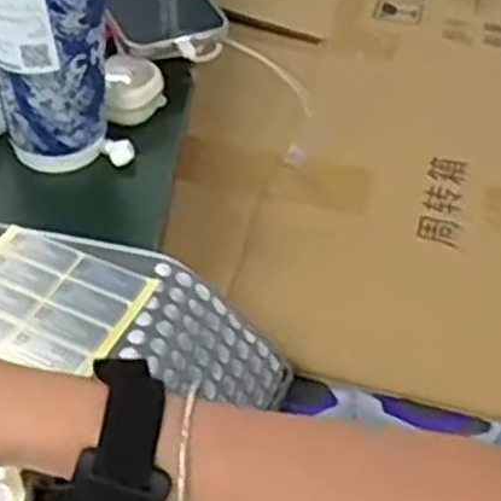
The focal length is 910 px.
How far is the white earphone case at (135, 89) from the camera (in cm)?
63.6
